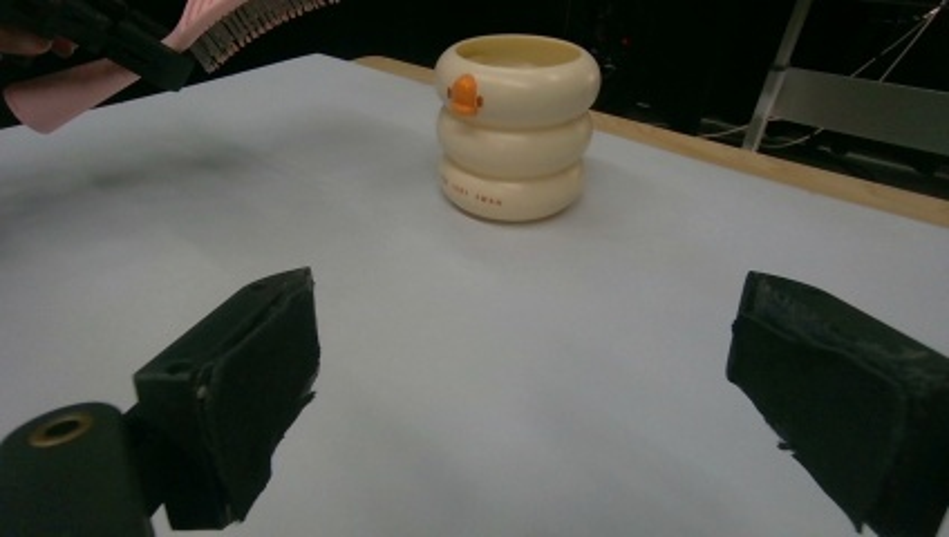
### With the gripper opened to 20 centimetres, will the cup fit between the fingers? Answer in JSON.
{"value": true}

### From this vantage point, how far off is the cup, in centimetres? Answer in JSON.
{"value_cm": 28.1}

